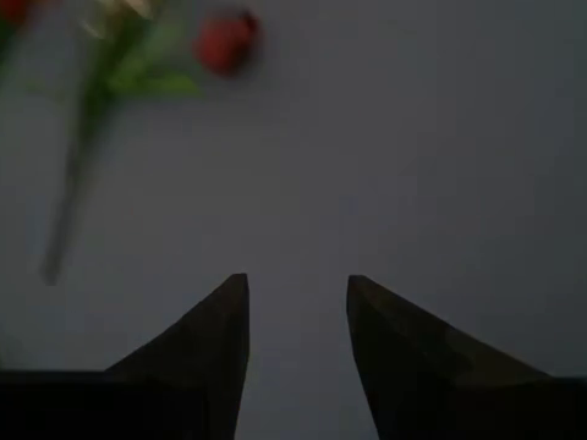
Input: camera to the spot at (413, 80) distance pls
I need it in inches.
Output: around 8.8 inches
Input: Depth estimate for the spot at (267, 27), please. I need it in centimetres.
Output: around 27.3 centimetres
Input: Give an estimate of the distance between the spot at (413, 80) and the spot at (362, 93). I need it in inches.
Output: around 1.1 inches
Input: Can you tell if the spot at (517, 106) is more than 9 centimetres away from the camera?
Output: yes
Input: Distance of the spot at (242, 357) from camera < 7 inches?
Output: yes
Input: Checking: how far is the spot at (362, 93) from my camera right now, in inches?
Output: around 9.2 inches
